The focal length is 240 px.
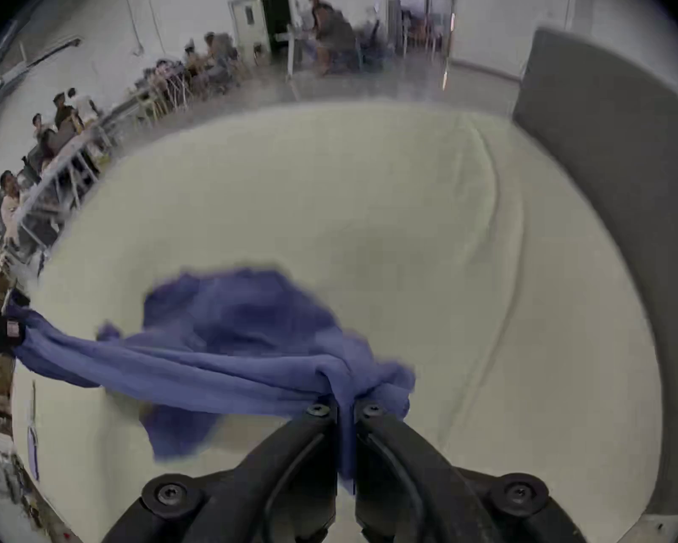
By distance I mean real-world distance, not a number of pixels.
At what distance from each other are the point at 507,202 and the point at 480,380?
0.350m

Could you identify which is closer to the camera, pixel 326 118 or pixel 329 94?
pixel 326 118

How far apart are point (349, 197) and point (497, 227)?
265 millimetres

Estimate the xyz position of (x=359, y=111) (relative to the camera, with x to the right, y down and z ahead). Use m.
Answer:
(0.061, -0.492, 0.641)

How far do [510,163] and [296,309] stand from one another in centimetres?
61.2

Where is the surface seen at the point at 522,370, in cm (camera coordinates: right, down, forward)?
(23.3, 12.0, 22.9)

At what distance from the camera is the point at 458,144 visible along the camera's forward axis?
0.512 m

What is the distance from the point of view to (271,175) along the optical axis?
466mm

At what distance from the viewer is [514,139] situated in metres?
0.557

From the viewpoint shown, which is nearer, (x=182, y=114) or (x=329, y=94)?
(x=329, y=94)

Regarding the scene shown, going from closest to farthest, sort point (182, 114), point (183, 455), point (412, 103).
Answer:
point (183, 455) < point (412, 103) < point (182, 114)

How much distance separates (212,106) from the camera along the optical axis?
2.543 meters

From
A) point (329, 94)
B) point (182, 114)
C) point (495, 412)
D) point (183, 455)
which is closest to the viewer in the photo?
point (183, 455)

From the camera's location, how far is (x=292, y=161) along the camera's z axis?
49.2 cm

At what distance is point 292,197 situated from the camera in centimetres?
42.0

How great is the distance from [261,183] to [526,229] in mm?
518

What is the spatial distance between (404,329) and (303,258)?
0.169 metres

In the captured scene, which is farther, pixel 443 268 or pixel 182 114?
pixel 182 114

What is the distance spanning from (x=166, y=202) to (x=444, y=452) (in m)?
0.697

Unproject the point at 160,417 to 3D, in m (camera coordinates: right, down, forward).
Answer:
(-0.177, 0.138, 0.164)

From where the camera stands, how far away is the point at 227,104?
96.06 inches

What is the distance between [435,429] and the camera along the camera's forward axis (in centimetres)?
20.8

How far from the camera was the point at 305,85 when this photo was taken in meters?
2.537
